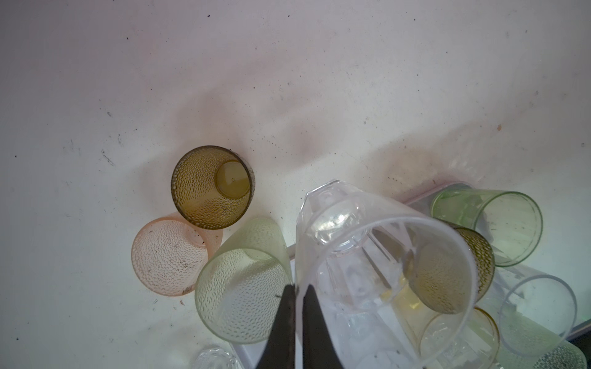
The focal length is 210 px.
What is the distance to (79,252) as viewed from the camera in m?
0.268

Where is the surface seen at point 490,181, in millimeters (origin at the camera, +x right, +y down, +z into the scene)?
(268, 1, 286)

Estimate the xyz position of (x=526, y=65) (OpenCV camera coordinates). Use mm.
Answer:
(301, -143, 271)

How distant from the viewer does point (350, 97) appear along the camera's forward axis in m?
0.265

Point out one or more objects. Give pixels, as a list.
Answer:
- tall clear faceted glass [368,255]

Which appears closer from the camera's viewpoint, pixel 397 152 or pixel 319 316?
pixel 319 316

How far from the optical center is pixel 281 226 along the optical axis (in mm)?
279

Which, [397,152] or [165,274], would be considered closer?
[165,274]

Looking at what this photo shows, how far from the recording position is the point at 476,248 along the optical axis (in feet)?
0.643

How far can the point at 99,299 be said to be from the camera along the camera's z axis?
27.7 centimetres

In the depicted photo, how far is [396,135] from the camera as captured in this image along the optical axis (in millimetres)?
273

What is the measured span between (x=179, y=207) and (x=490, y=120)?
0.391 metres

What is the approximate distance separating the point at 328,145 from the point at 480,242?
17.9 centimetres

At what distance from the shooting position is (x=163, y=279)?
0.214 metres

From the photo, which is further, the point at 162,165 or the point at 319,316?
the point at 162,165

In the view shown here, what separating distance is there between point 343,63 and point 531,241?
27.3 centimetres

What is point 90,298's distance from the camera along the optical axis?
0.276m

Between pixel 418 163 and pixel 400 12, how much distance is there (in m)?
0.178
